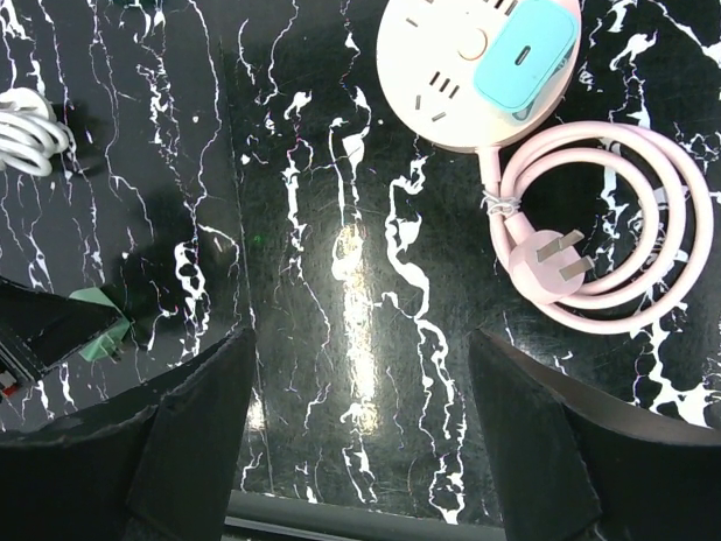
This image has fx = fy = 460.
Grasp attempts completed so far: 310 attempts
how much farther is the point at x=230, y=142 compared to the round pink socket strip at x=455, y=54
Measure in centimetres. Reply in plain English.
8.6 centimetres farther.
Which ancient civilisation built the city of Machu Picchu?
Machu Picchu was built by the Inca civilisation.
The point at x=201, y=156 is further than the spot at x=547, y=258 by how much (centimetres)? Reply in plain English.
About 9.5 centimetres.
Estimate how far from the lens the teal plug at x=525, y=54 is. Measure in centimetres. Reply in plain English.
Its depth is about 18.2 centimetres.
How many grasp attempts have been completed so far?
310 attempts
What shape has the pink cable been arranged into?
The pink cable has been wound into a round coil.
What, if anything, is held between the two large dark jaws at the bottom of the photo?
Nothing is held between the two large dark jaws.
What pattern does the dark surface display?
The dark surface displays a marble-like pattern of irregular white veins.
